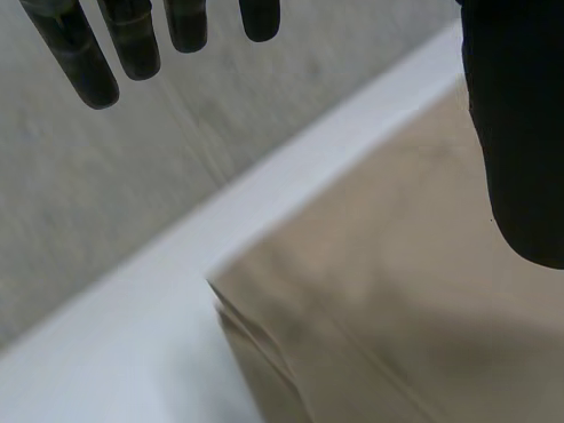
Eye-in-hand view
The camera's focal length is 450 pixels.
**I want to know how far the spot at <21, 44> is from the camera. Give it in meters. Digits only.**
0.491

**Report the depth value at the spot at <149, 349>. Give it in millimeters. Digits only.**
355

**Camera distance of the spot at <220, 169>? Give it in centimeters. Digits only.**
62.4

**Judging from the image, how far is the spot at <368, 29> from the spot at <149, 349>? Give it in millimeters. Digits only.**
594

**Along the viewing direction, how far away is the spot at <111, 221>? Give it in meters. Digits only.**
0.562

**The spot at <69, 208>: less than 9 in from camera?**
No

